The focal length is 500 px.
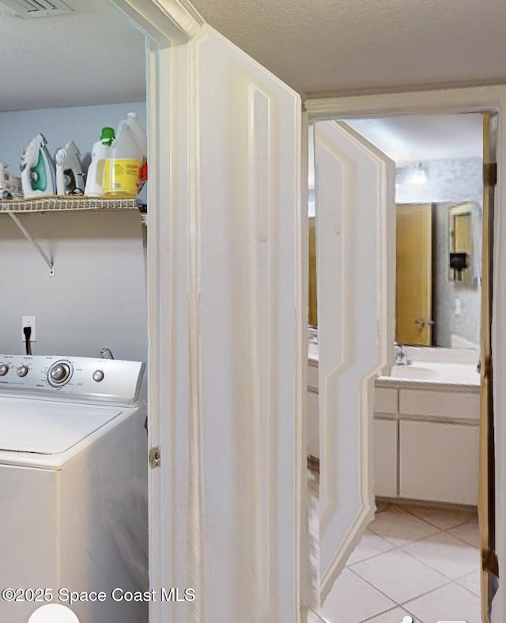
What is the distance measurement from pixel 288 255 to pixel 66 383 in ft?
3.25

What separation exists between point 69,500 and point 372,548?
6.16 ft

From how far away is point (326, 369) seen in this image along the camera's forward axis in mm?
2852

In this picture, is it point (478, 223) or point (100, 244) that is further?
point (478, 223)

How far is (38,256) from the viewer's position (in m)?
2.18

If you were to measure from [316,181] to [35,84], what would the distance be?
4.80 feet

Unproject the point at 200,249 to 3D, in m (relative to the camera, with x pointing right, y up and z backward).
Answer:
(-0.14, 0.16, -1.29)

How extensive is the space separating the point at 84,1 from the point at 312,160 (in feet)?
4.26

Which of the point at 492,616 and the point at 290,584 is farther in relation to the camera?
the point at 492,616

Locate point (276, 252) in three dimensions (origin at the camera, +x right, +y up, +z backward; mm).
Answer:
(65, 164, -1395)

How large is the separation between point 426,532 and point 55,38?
290 centimetres

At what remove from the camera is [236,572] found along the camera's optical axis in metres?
1.38

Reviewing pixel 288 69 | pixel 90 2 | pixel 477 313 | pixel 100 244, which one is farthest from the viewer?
pixel 477 313

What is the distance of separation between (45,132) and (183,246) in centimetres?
127

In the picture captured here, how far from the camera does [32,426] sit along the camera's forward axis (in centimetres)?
157

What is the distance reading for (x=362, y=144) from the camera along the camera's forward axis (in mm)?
2762

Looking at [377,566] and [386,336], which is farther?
[386,336]

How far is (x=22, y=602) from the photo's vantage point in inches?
51.5

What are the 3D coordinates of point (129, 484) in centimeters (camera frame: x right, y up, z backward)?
(-41, -58, -167)

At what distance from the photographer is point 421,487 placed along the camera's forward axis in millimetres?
2947

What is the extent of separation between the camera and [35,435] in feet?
4.89

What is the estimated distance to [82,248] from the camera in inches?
83.8

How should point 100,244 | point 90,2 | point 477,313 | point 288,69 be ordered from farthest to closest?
1. point 477,313
2. point 100,244
3. point 288,69
4. point 90,2
